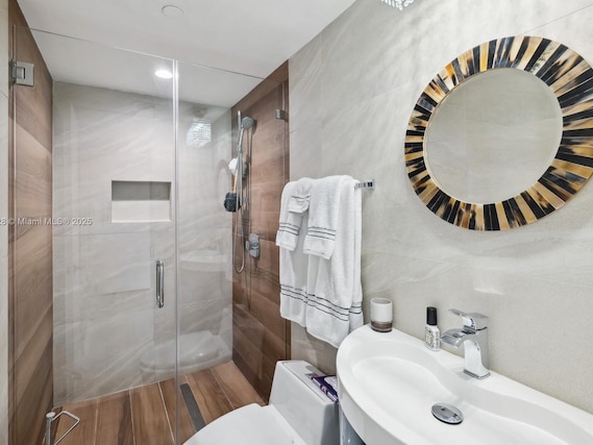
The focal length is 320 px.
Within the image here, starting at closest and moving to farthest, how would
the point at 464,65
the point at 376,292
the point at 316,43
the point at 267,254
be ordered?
the point at 464,65, the point at 376,292, the point at 316,43, the point at 267,254

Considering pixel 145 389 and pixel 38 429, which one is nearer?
pixel 38 429

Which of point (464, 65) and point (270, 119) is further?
point (270, 119)

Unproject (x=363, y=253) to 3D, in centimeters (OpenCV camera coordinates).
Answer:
(30, 14, 147)

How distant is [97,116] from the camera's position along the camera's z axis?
5.73ft

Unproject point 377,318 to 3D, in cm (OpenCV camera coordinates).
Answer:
(32, 38, 129)

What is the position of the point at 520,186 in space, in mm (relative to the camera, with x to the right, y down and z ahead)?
(637, -104, 923)

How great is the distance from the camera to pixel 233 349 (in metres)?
2.13

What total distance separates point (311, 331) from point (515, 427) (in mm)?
858

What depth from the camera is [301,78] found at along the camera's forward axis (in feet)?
6.26

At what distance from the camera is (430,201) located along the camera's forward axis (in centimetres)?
115

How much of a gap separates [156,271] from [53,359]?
723mm

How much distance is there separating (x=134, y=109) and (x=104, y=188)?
1.57ft

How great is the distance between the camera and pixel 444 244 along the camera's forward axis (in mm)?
1124

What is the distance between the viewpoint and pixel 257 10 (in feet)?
5.13

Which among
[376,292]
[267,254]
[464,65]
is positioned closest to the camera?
[464,65]

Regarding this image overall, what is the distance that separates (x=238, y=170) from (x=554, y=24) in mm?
1583

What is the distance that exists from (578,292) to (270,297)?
1582 millimetres

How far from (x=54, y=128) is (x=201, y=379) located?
1665 millimetres

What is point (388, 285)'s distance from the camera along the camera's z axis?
135cm

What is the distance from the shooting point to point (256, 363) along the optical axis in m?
2.15

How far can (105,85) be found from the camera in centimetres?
174

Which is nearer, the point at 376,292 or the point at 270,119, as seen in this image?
the point at 376,292
